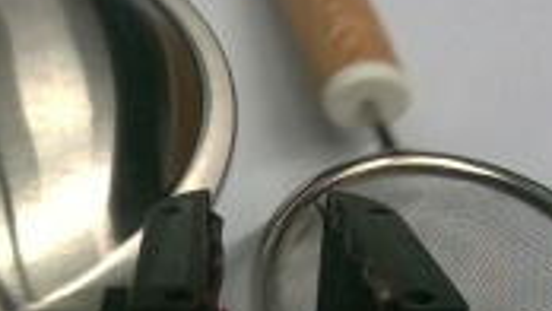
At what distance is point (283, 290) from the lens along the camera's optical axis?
0.141m

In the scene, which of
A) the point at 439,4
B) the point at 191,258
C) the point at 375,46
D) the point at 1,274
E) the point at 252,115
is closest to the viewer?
the point at 191,258

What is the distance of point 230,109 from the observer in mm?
175

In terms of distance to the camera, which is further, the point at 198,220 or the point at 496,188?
the point at 496,188

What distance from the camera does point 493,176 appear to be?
0.557 feet

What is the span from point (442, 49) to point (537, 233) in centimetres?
6.2

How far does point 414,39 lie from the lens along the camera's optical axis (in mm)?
204

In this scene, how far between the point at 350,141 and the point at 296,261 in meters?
0.043

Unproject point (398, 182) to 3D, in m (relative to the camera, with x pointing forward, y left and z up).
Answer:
(0.167, -0.028, -0.007)

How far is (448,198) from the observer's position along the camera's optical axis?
0.548 ft

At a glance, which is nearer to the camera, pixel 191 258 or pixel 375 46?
pixel 191 258

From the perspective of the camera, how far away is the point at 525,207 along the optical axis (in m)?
0.169

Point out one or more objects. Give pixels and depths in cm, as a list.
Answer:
- strainer [480,274]: 15.5 cm

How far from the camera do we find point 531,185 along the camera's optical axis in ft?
0.557

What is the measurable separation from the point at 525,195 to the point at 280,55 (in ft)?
0.238

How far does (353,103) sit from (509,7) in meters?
0.085

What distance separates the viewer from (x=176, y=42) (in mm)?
186

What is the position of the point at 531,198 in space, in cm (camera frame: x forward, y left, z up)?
(16.9, -6.0, -1.1)
